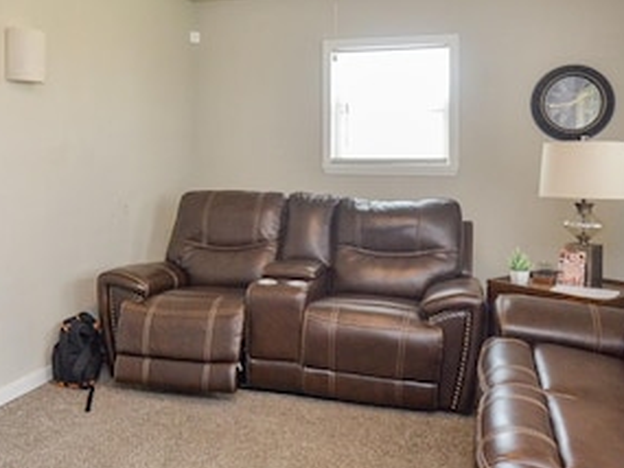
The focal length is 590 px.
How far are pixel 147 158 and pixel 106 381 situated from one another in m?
1.57

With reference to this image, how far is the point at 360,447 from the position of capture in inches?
108

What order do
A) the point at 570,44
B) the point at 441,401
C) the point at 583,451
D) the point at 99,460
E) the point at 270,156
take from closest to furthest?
the point at 583,451, the point at 99,460, the point at 441,401, the point at 570,44, the point at 270,156

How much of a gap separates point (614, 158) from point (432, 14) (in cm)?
180

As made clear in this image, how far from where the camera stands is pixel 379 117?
4.38 meters

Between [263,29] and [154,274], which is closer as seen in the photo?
[154,274]

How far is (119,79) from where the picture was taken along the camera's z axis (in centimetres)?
379

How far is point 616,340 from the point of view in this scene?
2.51 m

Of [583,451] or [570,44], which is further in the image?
[570,44]

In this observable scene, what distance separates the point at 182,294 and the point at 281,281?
546 millimetres

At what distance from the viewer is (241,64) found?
4610 millimetres

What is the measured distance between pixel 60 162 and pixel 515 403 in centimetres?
268

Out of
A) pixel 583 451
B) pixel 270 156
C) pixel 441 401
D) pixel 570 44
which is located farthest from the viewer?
pixel 270 156

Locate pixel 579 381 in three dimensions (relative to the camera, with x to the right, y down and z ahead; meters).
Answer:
(0.91, 0.49, 2.14)

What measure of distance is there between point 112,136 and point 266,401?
6.27 ft

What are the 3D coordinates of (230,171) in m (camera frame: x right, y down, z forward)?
(-0.66, -0.52, 4.74)

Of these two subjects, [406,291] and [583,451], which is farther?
[406,291]

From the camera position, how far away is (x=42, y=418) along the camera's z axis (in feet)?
9.67

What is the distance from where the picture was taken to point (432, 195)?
4.33m

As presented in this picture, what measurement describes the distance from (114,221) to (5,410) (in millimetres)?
1285

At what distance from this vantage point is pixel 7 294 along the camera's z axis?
308 cm

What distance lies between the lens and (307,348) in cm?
317

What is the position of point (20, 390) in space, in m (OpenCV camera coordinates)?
(-1.52, 0.79, 3.23)
